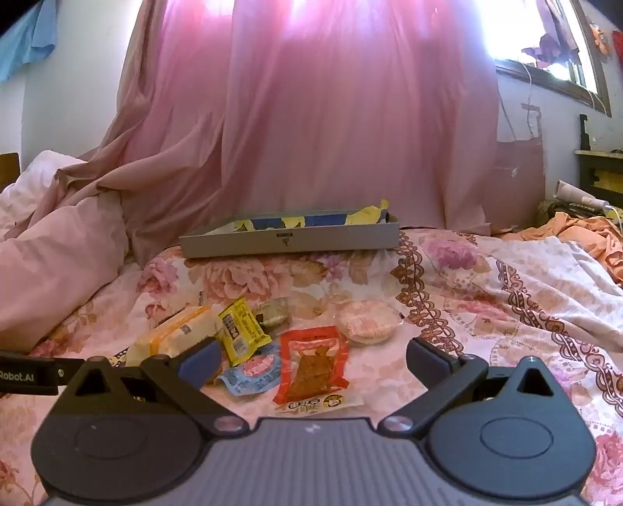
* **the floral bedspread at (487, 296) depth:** 0.371 meters
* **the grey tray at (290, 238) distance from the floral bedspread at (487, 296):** 0.306 meters
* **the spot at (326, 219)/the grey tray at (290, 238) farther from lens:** The spot at (326, 219)
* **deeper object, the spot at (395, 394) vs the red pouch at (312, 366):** The red pouch at (312, 366)
